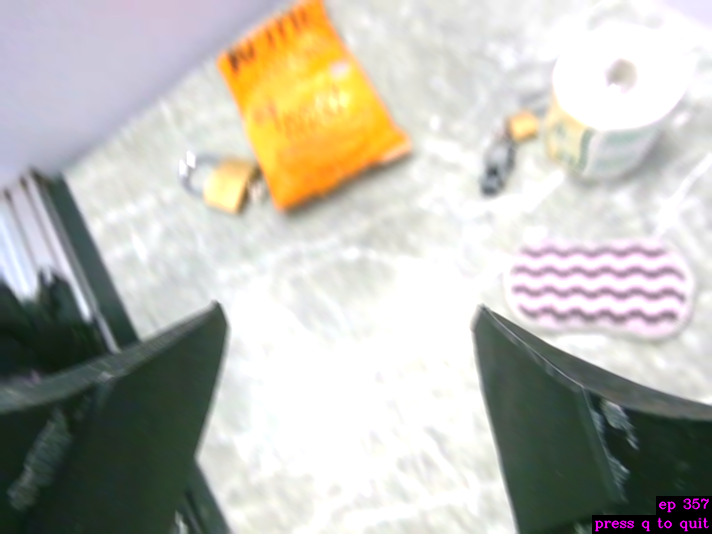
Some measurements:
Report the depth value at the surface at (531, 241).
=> ~44.2 cm
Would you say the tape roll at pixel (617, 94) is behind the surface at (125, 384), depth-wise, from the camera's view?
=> Yes
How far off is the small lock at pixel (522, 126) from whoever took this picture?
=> ~47.4 cm
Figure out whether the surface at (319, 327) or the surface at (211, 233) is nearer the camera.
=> The surface at (319, 327)
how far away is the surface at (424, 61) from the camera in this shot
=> ~54.4 cm
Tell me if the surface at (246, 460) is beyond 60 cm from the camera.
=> No
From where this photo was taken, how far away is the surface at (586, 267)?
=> ~40.2 cm
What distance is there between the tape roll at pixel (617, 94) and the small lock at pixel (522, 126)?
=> ~11.4 cm
